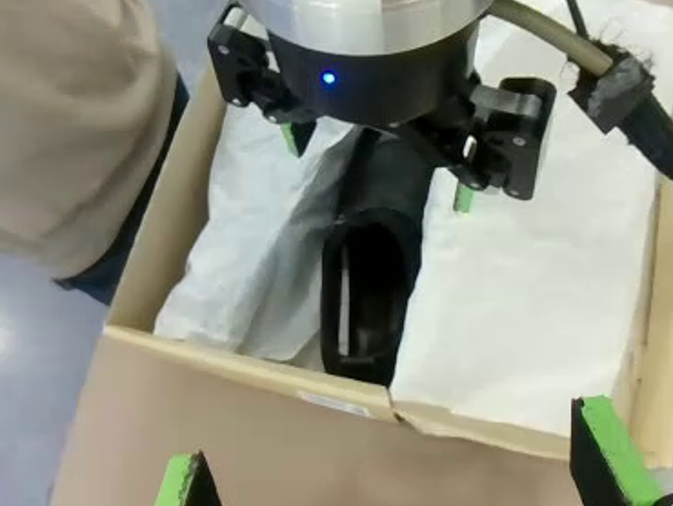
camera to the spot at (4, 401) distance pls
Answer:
152.8 centimeters
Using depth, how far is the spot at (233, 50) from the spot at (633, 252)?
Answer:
28.8 centimeters
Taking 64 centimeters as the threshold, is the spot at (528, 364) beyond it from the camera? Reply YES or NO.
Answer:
NO
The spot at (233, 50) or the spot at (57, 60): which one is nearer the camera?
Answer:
the spot at (233, 50)
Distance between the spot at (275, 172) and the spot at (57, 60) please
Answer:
21.7 centimeters
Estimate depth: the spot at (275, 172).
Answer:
46.6 centimeters
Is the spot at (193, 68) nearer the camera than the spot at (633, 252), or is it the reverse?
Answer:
the spot at (633, 252)
